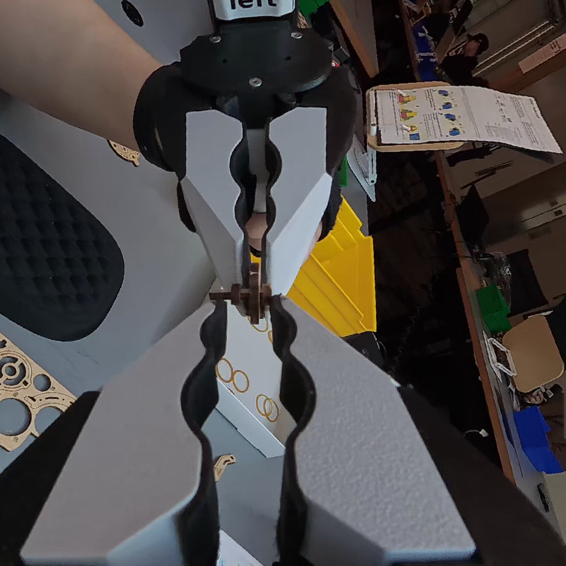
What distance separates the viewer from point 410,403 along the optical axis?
0.090 m

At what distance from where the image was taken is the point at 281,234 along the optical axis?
167 millimetres

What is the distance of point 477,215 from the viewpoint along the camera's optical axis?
2512mm

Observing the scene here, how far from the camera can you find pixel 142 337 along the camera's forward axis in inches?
16.02

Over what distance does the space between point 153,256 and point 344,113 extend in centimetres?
30.7

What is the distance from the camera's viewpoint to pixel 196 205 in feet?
0.588

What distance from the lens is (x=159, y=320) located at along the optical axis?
0.432 m

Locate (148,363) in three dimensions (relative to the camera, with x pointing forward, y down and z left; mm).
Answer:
(99, 19, 32)

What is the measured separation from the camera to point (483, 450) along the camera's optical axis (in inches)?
69.29

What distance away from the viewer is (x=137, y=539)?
0.195ft

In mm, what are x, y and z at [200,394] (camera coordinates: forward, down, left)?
(98, 26, 19)

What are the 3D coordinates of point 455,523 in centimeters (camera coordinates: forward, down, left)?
(6.5, 3.7, -2.6)

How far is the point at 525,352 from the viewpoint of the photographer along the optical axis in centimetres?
214.0
